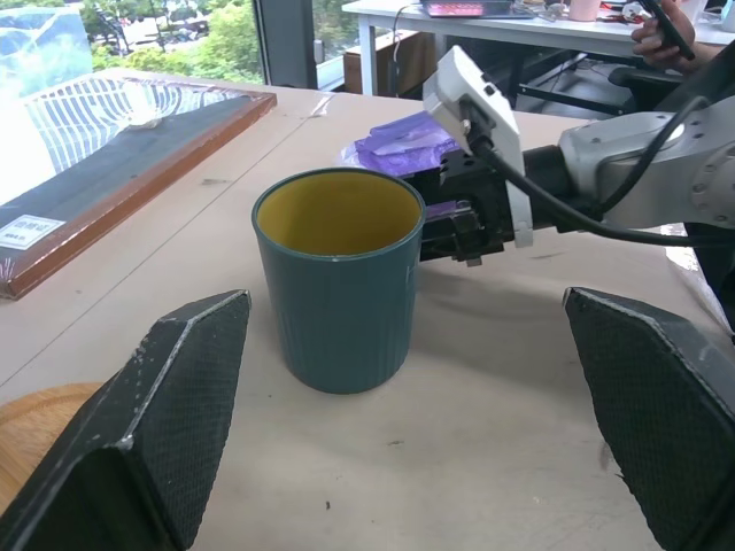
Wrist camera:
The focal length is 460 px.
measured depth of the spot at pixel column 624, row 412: 7.7 centimetres
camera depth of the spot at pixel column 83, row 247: 34.1 centimetres
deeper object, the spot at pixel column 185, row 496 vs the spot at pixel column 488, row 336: the spot at pixel column 488, row 336
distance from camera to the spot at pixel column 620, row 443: 7.8 centimetres
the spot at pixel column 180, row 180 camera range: 42.5 centimetres
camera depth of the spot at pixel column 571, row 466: 19.9 centimetres
